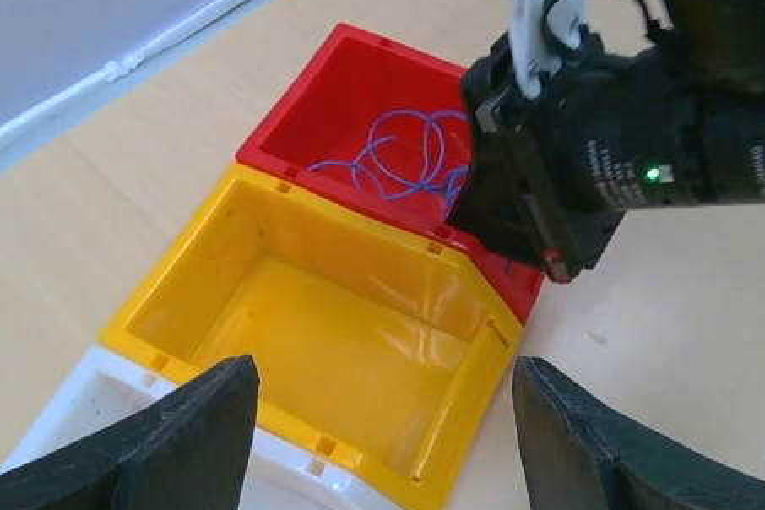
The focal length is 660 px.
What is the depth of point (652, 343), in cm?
39.9
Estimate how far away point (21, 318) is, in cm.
40.2
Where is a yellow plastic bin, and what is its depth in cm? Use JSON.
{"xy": [377, 333], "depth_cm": 39.7}
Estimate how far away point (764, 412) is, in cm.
38.0
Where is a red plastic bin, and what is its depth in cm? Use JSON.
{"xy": [362, 76], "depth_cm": 41.9}
